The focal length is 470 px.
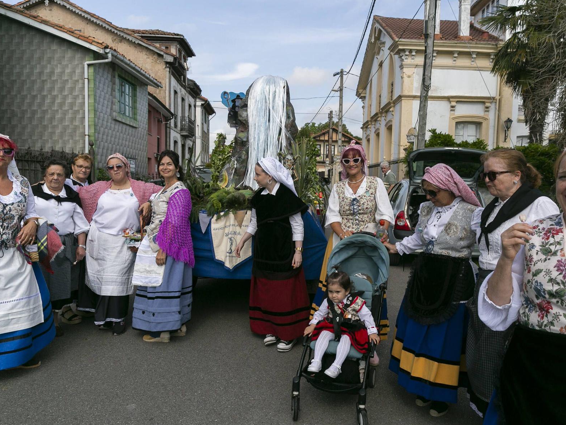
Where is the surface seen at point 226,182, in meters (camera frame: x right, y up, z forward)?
(-0.72, 0.38, 6.01)

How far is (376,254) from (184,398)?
190 centimetres

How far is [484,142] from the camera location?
20.1 meters

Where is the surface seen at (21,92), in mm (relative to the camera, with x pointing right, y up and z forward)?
(-8304, 3817, 15334)

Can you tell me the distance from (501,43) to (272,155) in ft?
66.4

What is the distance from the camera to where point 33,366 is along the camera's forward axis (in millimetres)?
4067

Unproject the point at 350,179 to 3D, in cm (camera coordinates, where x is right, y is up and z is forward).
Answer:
(64, 31, 443)

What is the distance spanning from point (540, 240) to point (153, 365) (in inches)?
135

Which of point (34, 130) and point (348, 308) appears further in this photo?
point (34, 130)

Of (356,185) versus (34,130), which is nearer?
(356,185)

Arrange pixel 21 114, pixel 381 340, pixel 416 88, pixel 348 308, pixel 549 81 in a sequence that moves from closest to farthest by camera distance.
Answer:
1. pixel 348 308
2. pixel 381 340
3. pixel 549 81
4. pixel 21 114
5. pixel 416 88

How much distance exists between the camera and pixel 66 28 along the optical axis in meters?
15.3

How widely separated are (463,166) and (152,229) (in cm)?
771

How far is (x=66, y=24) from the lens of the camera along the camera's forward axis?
74.4 feet

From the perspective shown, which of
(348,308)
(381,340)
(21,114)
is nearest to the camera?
(348,308)

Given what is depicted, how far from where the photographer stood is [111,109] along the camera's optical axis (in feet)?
55.3

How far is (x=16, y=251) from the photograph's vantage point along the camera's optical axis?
3948 millimetres

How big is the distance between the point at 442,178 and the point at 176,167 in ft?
9.02

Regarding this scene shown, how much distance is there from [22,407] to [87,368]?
71 cm

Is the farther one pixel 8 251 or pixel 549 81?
pixel 549 81

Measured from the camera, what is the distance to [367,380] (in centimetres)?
338

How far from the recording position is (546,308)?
185cm

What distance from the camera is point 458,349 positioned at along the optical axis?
3.08 meters
